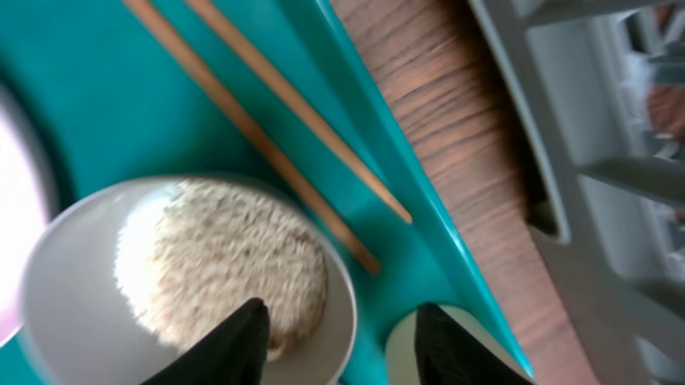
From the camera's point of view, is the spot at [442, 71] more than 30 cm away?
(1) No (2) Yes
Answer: 1
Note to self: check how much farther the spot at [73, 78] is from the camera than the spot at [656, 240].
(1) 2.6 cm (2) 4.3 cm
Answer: 1
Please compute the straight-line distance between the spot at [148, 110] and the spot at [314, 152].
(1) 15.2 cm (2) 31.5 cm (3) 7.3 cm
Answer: 3
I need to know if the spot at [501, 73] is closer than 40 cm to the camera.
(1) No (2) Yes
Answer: 2
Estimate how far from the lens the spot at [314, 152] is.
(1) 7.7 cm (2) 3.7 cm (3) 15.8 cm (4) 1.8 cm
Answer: 3
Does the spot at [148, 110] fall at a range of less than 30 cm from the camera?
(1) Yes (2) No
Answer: 1
